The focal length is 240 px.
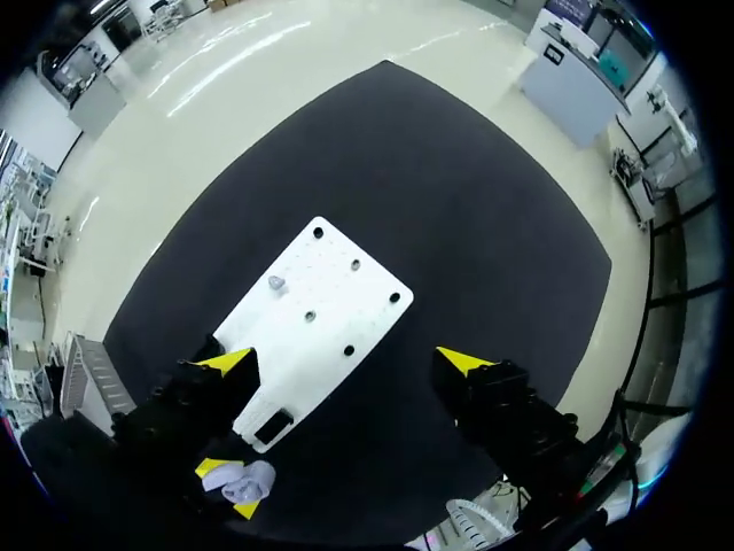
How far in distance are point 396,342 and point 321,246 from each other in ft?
0.482

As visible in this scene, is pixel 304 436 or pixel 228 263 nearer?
pixel 304 436

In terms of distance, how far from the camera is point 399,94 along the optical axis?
36.4cm

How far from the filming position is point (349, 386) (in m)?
0.263

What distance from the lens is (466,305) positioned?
283 millimetres

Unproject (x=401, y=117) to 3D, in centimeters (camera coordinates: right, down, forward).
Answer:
(8.3, -25.5, 34.9)

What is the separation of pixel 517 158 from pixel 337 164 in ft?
1.071

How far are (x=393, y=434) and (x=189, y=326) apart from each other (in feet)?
1.013

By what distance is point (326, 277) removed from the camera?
11.32 inches

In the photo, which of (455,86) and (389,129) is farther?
(455,86)

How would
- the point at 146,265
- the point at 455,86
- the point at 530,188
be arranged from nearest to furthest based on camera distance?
the point at 146,265 → the point at 530,188 → the point at 455,86

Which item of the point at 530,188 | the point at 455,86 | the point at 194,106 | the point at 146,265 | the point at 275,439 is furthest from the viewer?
the point at 455,86

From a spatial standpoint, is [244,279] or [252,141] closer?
[244,279]

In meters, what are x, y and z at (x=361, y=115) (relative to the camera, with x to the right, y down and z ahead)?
(0.015, -0.257, 0.351)

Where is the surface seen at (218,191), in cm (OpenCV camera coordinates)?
(-21.0, -12.0, 32.4)

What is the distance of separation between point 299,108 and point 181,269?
1.097 ft

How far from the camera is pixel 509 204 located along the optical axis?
0.315 meters

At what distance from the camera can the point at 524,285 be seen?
0.942ft

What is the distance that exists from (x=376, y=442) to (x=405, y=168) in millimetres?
375

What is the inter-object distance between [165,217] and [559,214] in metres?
0.689

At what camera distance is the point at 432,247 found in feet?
0.983

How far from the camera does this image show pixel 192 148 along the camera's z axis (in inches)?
13.72

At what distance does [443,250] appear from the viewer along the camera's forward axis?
299 mm
